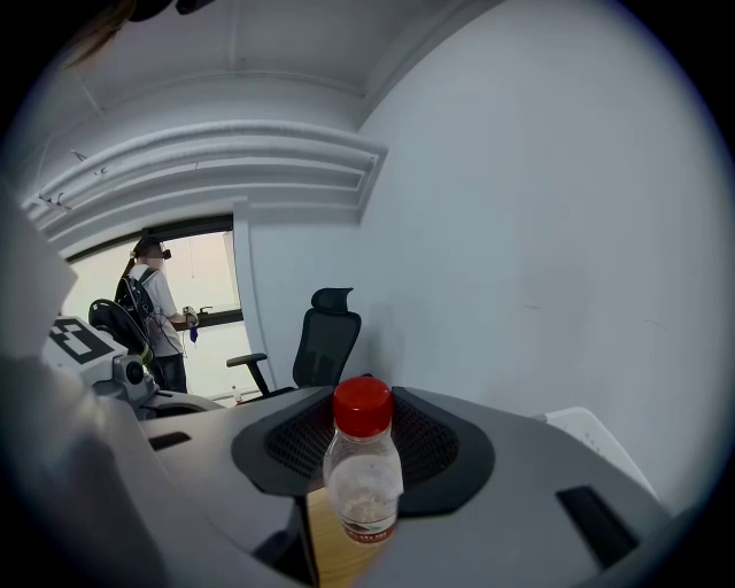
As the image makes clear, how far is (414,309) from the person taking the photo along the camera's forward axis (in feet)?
3.475

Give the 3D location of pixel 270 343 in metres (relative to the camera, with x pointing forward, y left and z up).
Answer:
(1.288, 0.762, -0.337)

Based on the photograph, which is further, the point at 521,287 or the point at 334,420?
the point at 521,287

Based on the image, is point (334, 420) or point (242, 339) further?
point (242, 339)

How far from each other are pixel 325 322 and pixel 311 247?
0.651 metres

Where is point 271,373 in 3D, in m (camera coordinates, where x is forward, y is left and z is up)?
(1.316, 0.791, -0.607)

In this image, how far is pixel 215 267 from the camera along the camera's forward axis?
48.34 inches

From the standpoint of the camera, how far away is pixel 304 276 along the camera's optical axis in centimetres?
134.8

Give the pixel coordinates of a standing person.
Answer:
(156, 300)

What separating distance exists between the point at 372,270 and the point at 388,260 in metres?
0.232

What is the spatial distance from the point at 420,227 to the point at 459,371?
799 millimetres

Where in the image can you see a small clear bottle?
(362, 471)

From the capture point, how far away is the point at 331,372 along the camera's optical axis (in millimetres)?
929

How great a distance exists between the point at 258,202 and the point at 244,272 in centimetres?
55.0

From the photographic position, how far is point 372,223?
129.2 cm

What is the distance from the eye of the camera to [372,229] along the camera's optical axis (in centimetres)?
131.2

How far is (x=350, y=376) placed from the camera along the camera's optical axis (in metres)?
1.662

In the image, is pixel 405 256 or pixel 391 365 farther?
pixel 391 365

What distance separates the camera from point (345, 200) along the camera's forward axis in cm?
140.1
